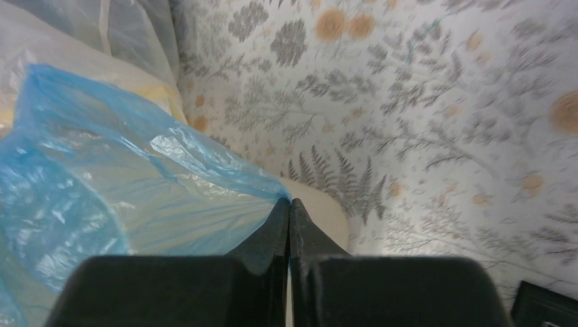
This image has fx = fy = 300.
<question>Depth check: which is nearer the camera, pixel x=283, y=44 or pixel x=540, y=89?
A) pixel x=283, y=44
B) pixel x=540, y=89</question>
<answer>B) pixel x=540, y=89</answer>
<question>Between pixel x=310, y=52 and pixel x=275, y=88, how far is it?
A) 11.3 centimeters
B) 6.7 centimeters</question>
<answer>B) 6.7 centimeters</answer>
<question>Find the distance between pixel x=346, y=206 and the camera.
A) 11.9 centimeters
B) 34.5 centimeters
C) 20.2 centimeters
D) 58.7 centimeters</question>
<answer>B) 34.5 centimeters</answer>
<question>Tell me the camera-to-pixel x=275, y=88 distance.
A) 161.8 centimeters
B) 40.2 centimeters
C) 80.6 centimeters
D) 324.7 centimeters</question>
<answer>B) 40.2 centimeters</answer>
